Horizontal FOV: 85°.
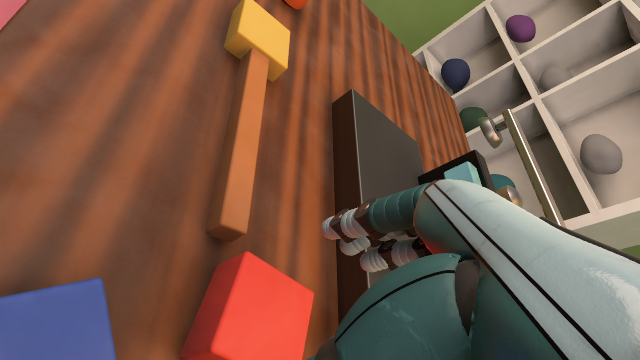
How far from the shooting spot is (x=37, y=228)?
14.5 centimetres

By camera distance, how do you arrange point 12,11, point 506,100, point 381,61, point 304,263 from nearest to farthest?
point 304,263 < point 381,61 < point 12,11 < point 506,100

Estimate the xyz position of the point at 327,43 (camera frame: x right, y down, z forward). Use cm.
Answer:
(0.9, -16.6, 42.8)

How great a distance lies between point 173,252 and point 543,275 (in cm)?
16.8

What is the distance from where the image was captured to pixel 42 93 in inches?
6.64

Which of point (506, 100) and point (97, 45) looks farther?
point (506, 100)

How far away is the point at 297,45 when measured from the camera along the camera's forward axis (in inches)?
14.62

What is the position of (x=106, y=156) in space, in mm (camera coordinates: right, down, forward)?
(-108, -12, 178)

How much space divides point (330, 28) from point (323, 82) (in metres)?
0.12

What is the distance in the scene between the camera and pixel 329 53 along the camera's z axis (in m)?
0.42

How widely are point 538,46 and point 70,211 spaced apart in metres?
1.84

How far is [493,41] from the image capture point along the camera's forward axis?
6.650ft

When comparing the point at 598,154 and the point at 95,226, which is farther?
the point at 598,154

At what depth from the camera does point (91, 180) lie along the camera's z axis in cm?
16.8

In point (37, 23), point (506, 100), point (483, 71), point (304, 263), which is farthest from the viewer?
point (483, 71)

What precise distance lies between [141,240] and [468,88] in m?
1.81

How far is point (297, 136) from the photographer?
30.3cm

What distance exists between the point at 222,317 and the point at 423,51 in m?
2.19

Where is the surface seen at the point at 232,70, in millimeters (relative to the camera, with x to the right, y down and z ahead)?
(-69, -86, 278)

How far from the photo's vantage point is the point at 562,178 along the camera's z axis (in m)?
1.46

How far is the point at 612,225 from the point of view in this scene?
1.14 meters

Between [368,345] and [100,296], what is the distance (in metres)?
0.10

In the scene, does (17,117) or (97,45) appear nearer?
(17,117)
